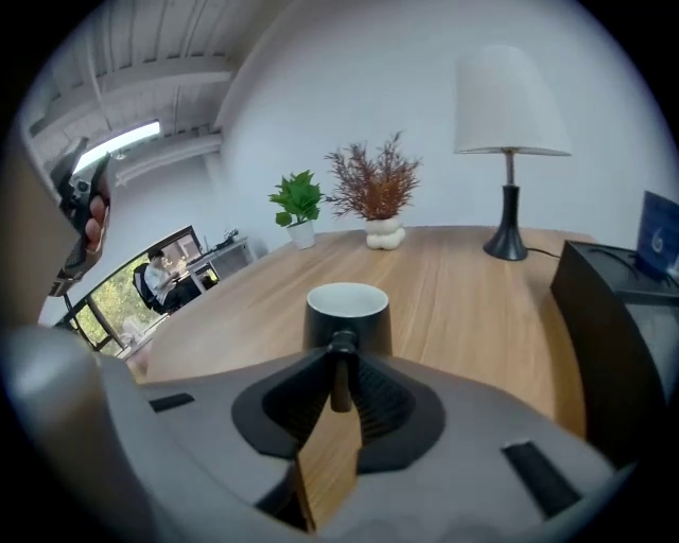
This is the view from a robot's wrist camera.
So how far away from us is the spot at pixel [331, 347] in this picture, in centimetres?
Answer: 9.8 centimetres
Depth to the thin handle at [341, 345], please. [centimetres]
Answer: 9.8 centimetres
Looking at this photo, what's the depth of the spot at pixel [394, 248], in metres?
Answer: 0.399 metres
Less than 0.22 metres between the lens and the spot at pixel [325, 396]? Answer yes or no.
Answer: yes
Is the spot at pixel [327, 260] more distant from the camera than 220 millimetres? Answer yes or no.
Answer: yes
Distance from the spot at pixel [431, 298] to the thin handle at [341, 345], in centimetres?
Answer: 18.3 centimetres
